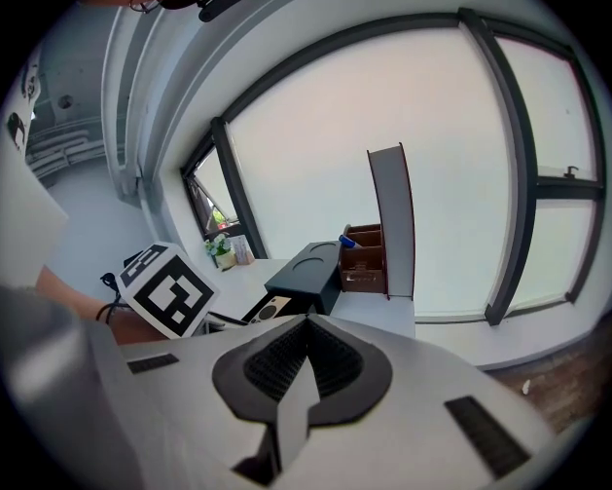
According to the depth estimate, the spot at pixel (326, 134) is 634 millimetres from the camera.
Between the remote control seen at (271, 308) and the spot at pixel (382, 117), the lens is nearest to the remote control seen at (271, 308).
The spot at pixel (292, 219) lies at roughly 947 millimetres from the camera.
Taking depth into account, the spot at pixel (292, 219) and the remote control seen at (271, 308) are 750 millimetres apart.
